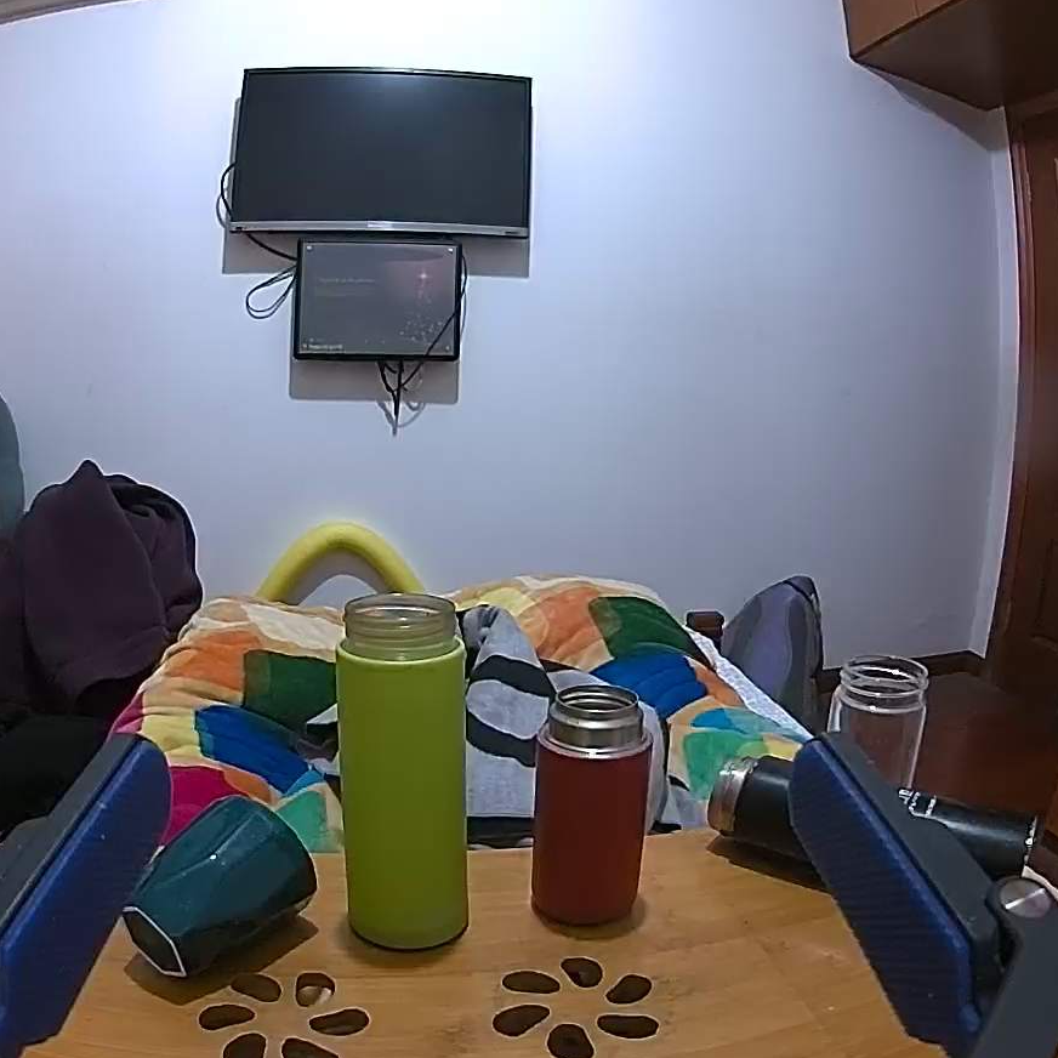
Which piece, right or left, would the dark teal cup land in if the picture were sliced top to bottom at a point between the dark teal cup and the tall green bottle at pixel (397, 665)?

left

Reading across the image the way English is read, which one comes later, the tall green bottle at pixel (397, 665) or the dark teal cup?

the tall green bottle

